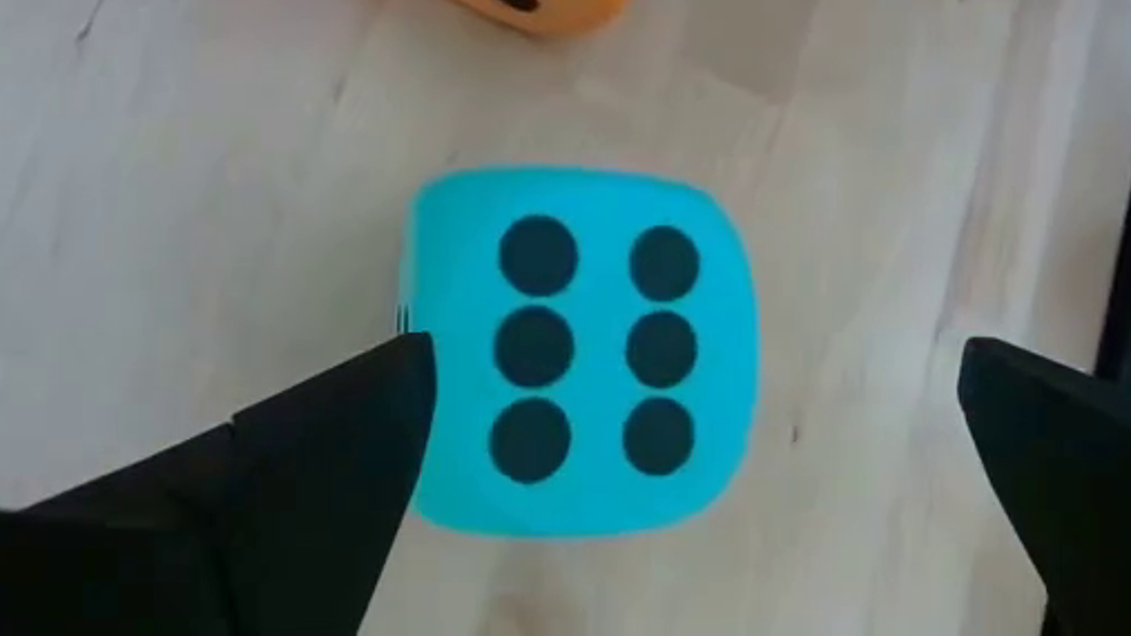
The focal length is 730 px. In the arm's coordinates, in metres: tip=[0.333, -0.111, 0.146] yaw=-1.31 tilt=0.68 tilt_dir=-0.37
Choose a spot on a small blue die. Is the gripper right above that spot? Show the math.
Small blue die: pixel (581, 300)
Where the gripper would land: (547, 371)
Error right in the picture: about 0.008 m
Error up in the picture: about 0.018 m
Picture right, in the arm's axes = (cos(yaw), sin(yaw)) = (cos(-1.31), sin(-1.31)) = (0.258, -0.966)
Picture up, in the arm's axes = (-sin(yaw), cos(yaw)) = (0.966, 0.258)
Move = error right * picture right + error up * picture up = 0.008 * (0.258, -0.966) + 0.018 * (0.966, 0.258) = (0.019, -0.003) m
New position = tip + move = (0.333, -0.111) + (0.019, -0.003) = (0.352, -0.114) m
Length of the move = sqrt(0.019^2 + (-0.003)^2) = 0.019 m
Lined up (within 0.02 m)? 0.019 < 0.02, so yes
